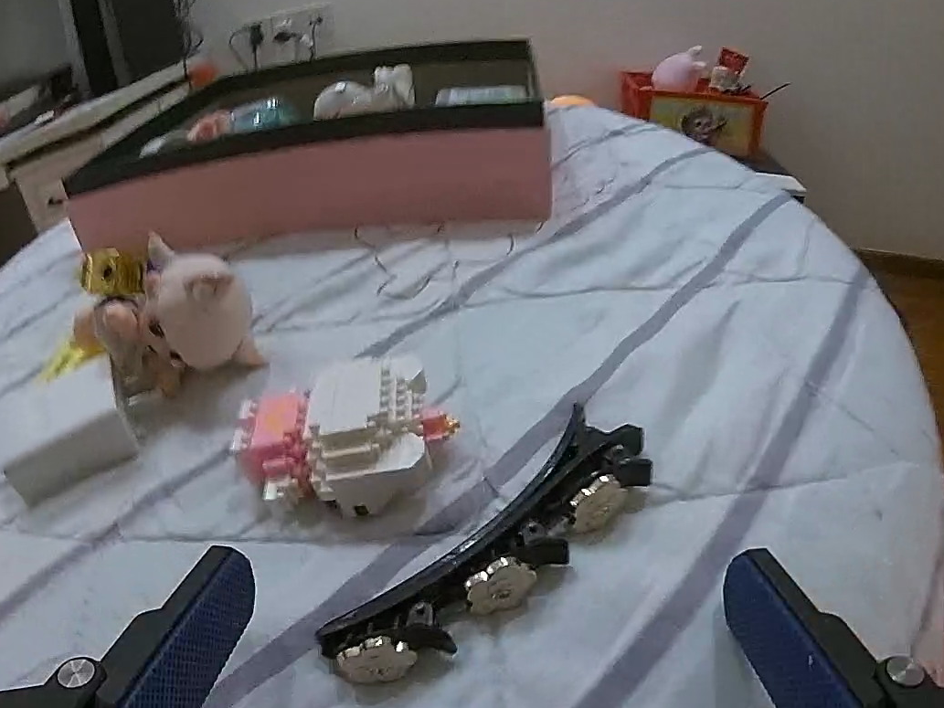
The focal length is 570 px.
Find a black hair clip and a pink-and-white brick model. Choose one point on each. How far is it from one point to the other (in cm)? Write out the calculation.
Black hair clip: pixel (585, 483), depth: about 12.9 cm
Pink-and-white brick model: pixel (346, 442), depth: about 13.0 cm
Gap across the image: about 5.7 cm
Depth gap = 13.0 - 12.9 = 0.1 cm
Straight-line distance = sqrt(gap across the image^2 + depth gap^2) = sqrt(5.7^2 + 0.1^2) = 5.7 cm
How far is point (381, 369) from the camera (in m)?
0.145
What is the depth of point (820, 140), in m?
1.276
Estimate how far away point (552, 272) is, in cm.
21.5
